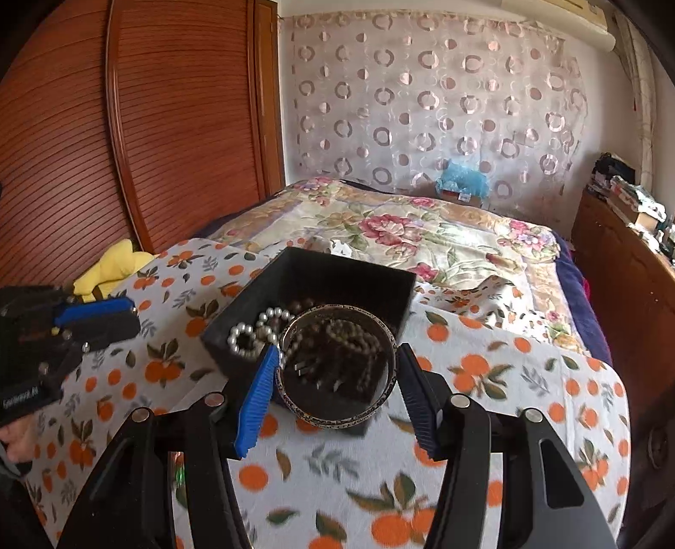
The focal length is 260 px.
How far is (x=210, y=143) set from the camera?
904 millimetres

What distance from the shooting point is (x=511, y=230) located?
1013mm

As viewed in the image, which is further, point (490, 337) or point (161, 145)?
point (161, 145)

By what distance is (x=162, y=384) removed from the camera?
0.612ft

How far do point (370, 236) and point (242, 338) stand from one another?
2.688 ft

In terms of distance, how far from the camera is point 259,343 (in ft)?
0.652

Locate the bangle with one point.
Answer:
(338, 368)

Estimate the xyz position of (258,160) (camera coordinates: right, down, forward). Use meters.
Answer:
(-0.396, -0.576, 1.197)

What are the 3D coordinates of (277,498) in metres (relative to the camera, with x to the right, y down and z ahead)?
(-0.039, 0.145, 0.121)

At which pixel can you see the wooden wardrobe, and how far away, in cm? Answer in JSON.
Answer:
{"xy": [168, 125], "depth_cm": 68.8}

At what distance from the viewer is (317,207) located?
1182 mm

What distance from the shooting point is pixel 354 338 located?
206 millimetres

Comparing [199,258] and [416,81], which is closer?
[199,258]

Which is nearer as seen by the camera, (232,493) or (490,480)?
(232,493)

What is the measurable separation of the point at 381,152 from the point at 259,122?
103.5 cm

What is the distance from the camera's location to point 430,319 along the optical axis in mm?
244

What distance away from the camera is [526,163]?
1357mm

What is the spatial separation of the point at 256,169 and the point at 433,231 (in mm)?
893

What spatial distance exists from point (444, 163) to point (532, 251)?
1.074m
